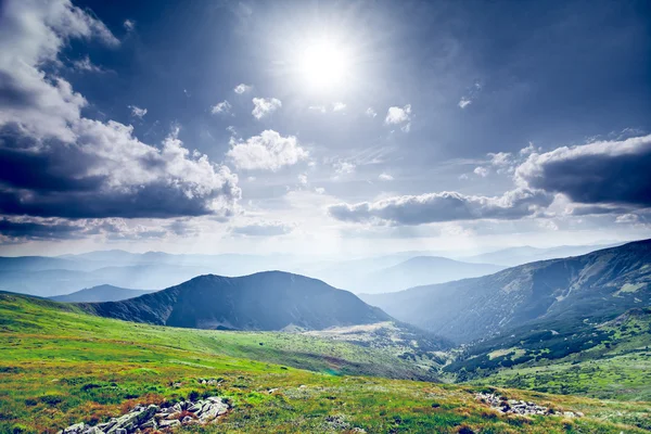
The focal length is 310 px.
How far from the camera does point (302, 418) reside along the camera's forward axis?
3130 cm

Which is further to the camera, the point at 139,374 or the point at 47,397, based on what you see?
the point at 139,374

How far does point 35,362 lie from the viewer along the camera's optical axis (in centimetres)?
4938

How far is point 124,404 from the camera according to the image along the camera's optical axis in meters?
31.0

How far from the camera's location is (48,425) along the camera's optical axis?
1029 inches

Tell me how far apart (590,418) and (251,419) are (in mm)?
33087

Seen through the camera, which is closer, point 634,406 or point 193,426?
point 193,426

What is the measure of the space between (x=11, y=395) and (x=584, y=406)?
62.3m

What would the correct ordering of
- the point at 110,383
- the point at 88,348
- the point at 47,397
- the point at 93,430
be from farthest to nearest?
the point at 88,348
the point at 110,383
the point at 47,397
the point at 93,430

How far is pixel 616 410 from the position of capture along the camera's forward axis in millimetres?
33781

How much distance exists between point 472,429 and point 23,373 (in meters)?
52.9

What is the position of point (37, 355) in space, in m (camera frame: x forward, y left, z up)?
(60.22, 55.43, -26.62)

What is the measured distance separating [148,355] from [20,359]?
25.5 meters

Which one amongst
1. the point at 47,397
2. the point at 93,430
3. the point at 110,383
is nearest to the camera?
the point at 93,430

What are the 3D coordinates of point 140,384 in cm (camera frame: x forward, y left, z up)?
(3806, 2250, -2039)

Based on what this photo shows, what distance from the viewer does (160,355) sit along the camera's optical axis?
258 ft

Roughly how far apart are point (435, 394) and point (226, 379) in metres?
31.3

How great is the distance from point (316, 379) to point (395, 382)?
50.5 ft

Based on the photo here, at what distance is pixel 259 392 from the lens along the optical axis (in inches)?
1623

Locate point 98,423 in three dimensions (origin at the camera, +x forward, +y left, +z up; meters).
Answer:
(27.27, 19.80, -18.01)

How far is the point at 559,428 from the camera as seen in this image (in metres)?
27.4

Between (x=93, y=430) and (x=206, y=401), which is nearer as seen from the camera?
(x=93, y=430)

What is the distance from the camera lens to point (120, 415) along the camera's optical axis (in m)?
28.9
